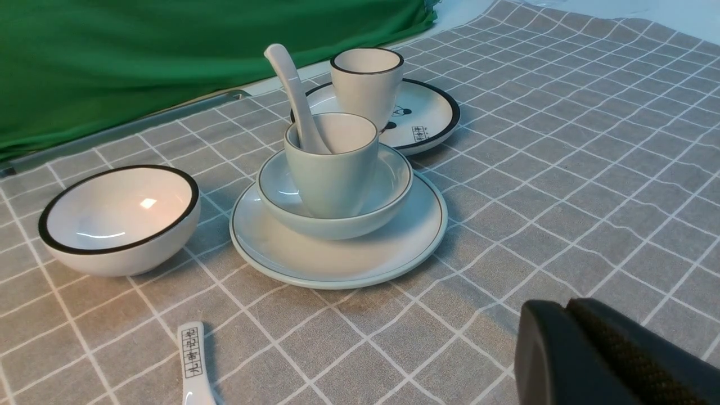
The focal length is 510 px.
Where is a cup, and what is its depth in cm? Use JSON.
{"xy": [333, 176], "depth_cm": 37.5}
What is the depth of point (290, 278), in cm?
36.4
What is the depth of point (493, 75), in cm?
70.8
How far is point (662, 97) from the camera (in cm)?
63.9
